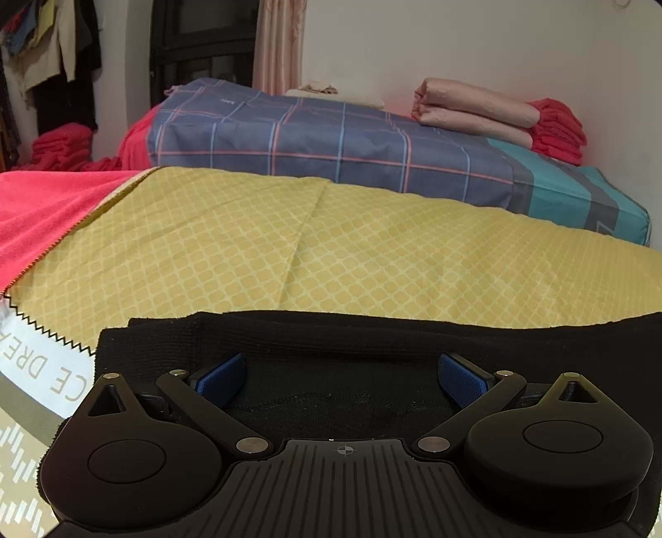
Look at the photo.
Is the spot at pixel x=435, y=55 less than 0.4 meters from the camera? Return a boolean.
False

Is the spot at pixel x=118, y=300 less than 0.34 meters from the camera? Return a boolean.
True

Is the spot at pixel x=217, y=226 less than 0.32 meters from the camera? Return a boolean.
True

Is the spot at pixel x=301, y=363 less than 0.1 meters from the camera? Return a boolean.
False

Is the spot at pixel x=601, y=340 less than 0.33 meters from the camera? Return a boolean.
True

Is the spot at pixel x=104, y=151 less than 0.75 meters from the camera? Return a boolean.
False

